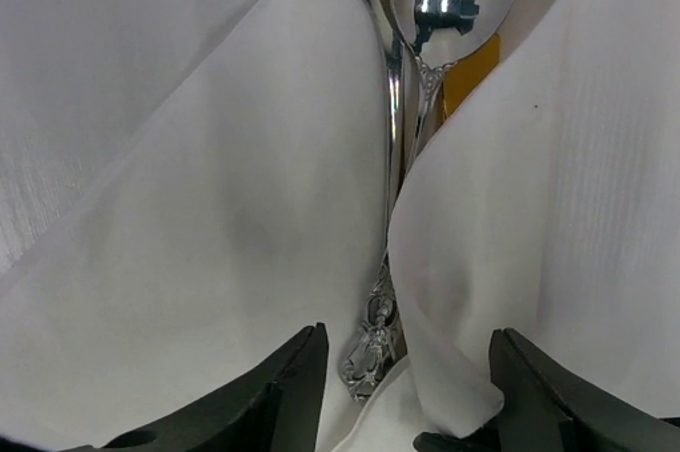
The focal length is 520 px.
1. Keeping the utensils located at (393, 116) where it is, which way must the paper napkin located at (193, 222) be moved to reach it, right or left?
Right.
2. In the image, to move the paper napkin located at (193, 222) to the utensils located at (393, 116), is the direction down or up?
Up.
3. Is it true that advancing the gripper 2 inches would make its fingertips overshoot the paper napkin located at (193, 222)? (Y/N)
Y.
